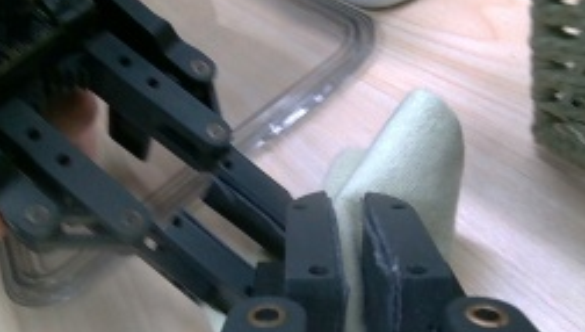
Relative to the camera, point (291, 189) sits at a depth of 0.196 metres.
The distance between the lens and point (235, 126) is 0.233 metres.
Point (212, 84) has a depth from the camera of 0.162 metres.
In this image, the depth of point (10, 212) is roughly 0.125 metres.
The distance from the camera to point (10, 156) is 0.134 metres.
